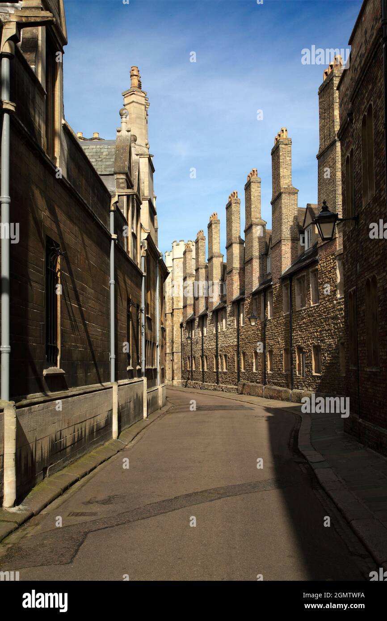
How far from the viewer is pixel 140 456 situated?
1236 centimetres

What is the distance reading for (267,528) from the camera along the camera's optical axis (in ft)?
21.8

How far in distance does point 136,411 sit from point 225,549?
13698 mm

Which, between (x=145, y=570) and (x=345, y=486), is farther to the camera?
(x=345, y=486)

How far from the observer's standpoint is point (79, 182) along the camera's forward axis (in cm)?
1255

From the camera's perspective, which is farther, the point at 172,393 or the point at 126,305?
the point at 172,393

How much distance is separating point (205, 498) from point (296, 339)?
2255 centimetres

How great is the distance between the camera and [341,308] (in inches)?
945

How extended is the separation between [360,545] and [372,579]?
43.2 inches

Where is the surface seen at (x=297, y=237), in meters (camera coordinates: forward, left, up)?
(33.12, -5.86, 4.10)

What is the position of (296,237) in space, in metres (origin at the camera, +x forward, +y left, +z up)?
(33.12, -5.81, 4.08)

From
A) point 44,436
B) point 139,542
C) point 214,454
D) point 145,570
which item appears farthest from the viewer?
point 214,454

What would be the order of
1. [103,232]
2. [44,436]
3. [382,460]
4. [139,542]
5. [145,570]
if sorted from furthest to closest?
[103,232] → [382,460] → [44,436] → [139,542] → [145,570]

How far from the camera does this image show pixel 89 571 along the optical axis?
5164 mm

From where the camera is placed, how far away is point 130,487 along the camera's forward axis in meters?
9.13

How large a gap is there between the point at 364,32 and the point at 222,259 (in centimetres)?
4170

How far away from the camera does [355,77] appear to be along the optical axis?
1332cm

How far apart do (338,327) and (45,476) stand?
689 inches

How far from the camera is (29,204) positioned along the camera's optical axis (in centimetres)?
889

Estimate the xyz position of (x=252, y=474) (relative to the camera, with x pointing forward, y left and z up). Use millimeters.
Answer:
(10133, -1017, -2812)

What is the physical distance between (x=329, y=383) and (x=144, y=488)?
1742 cm

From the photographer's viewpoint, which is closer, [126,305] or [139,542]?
[139,542]

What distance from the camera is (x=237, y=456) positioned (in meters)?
12.2
